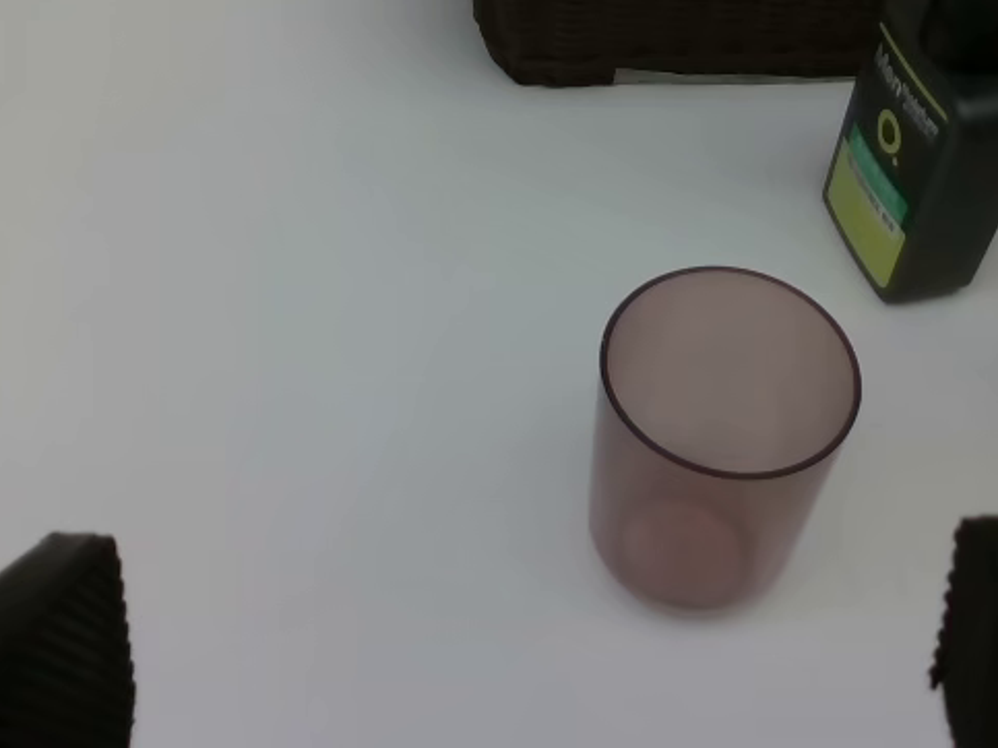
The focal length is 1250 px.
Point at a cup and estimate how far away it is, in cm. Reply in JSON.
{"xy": [730, 377], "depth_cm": 37.9}
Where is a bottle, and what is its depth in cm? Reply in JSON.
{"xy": [951, 106], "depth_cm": 39.1}
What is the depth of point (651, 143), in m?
0.52
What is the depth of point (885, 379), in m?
0.44
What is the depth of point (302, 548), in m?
0.39
